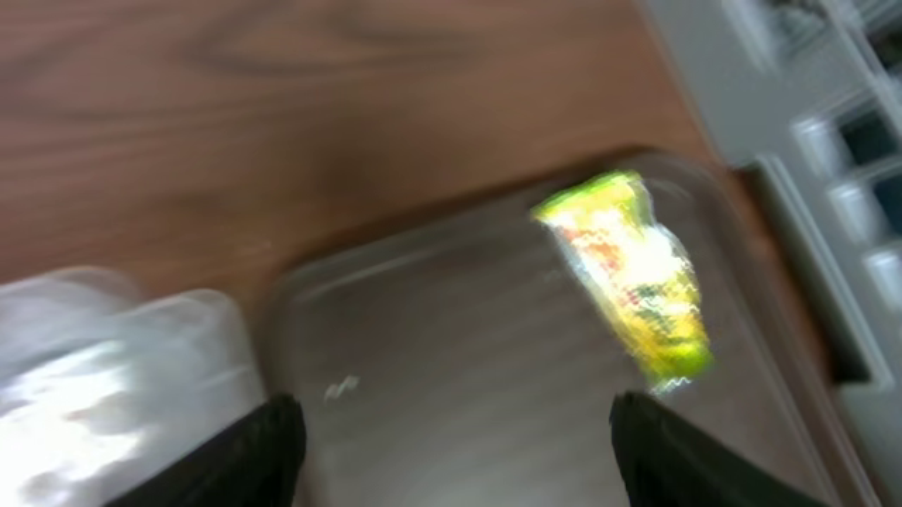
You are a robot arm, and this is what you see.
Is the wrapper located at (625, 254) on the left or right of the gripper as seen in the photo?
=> Right.
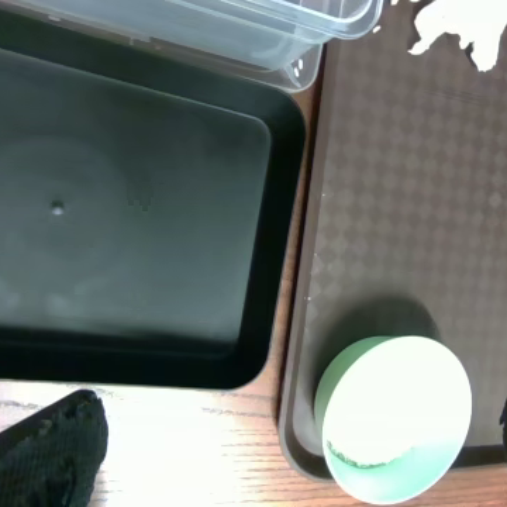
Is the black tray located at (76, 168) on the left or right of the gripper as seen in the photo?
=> Left.
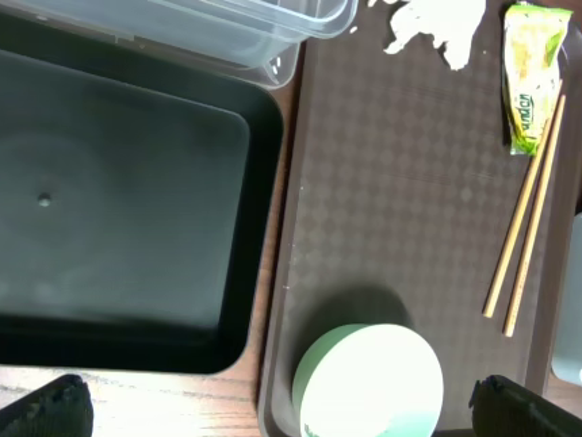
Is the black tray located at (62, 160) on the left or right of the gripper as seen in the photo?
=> Left.
